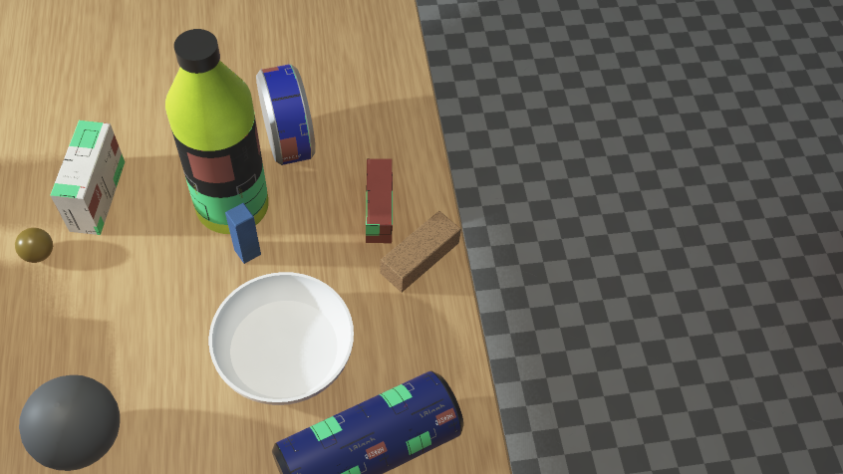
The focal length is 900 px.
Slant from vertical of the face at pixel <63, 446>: 40°
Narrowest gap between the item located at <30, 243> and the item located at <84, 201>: 16 millimeters
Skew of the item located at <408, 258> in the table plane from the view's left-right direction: 46°
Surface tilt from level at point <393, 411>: 6°
